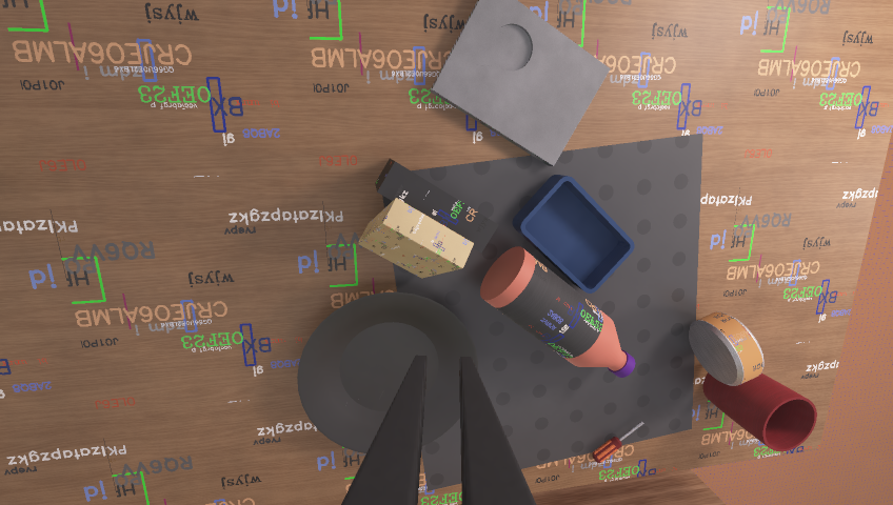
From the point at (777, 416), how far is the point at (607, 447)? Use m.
0.217
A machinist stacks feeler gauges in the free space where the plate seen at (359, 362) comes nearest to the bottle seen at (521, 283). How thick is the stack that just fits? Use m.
0.036
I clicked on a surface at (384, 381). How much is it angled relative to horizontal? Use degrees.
0
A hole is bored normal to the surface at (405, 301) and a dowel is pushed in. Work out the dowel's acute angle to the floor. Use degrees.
60
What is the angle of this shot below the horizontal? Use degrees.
73
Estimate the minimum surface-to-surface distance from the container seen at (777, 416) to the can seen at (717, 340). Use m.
0.012
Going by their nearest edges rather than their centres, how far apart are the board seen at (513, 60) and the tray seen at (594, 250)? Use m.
0.012
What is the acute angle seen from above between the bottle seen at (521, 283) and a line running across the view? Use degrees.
39
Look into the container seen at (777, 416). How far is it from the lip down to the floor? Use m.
0.092
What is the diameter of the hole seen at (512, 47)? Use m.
0.043
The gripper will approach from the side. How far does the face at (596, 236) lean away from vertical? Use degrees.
90
